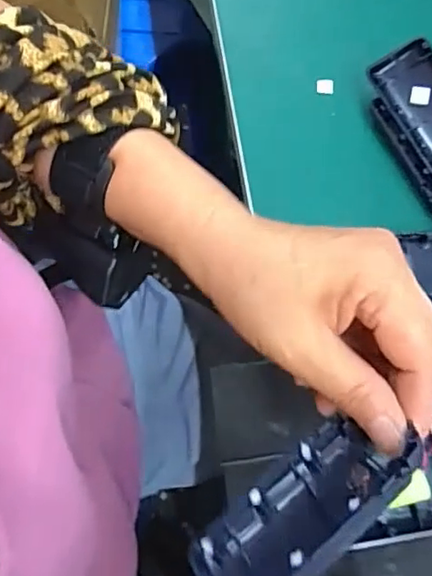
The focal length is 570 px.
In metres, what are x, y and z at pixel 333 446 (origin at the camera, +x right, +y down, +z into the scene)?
(0.048, 0.062, 0.259)

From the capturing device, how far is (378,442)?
0.24m

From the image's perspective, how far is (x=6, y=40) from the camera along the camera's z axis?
0.28 meters

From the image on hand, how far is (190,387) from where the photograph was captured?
21.98 inches

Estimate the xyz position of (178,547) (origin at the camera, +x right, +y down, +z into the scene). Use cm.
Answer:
(-6.2, 39.1, 101.3)

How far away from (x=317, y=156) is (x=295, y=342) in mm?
223

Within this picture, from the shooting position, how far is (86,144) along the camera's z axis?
27.5 cm

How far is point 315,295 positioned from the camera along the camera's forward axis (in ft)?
0.76

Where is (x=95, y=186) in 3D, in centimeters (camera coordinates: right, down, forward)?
(-6.0, -5.2, 27.7)

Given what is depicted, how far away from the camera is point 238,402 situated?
0.32m

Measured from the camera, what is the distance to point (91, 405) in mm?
444

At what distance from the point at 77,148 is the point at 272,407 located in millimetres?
168

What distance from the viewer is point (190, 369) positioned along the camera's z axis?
0.56m

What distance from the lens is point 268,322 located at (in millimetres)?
238
